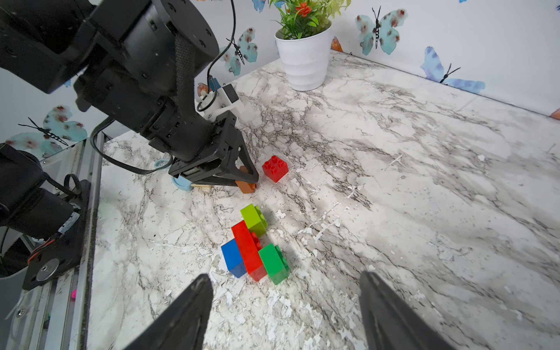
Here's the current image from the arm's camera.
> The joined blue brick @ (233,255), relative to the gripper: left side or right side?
left
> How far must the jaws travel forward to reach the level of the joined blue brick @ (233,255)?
approx. 0.105 m
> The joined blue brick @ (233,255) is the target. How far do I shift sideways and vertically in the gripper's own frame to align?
left by 0.059 m / down by 0.098 m
